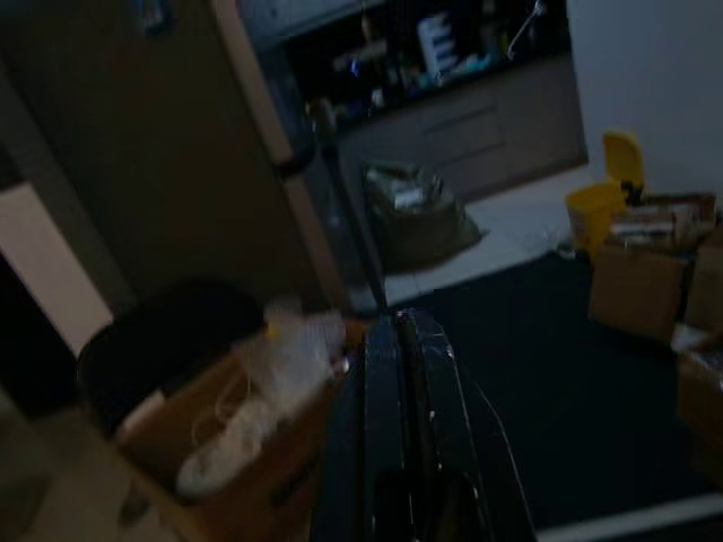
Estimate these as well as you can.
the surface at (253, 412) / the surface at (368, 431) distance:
84.5cm
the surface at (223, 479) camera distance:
83.0cm
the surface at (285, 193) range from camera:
105.8cm
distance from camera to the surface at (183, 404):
87.6cm
